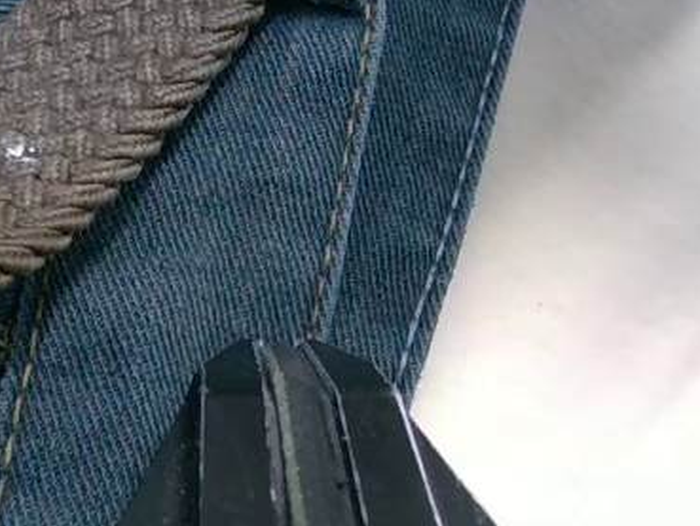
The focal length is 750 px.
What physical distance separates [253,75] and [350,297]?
0.109 ft

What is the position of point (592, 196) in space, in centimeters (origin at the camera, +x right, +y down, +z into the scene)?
(4.0, -1.1, 13.3)

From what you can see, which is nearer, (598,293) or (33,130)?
(33,130)

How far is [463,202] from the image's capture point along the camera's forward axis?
0.375 feet

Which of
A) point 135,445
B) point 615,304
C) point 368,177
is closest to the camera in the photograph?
point 135,445

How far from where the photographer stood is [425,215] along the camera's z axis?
0.111 metres

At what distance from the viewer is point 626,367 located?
12.5cm

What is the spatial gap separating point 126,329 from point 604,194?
0.085m

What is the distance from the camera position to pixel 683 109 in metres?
0.145

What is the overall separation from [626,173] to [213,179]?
0.249ft

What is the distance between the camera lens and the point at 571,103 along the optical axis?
137mm

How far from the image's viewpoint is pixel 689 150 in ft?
0.468

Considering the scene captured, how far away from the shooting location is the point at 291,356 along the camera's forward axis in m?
0.083

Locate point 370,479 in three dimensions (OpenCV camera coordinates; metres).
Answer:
(0.002, 0.019, 0.064)

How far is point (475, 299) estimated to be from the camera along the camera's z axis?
0.119m

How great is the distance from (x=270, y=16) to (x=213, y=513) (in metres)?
0.072

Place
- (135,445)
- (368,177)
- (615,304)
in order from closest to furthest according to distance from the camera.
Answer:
(135,445) → (368,177) → (615,304)

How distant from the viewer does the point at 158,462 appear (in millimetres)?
68

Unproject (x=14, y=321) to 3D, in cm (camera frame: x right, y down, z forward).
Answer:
(-4.1, 0.7, 8.6)

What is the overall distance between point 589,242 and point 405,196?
38 mm

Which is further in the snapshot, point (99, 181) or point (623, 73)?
point (623, 73)

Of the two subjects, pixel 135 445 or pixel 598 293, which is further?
pixel 598 293
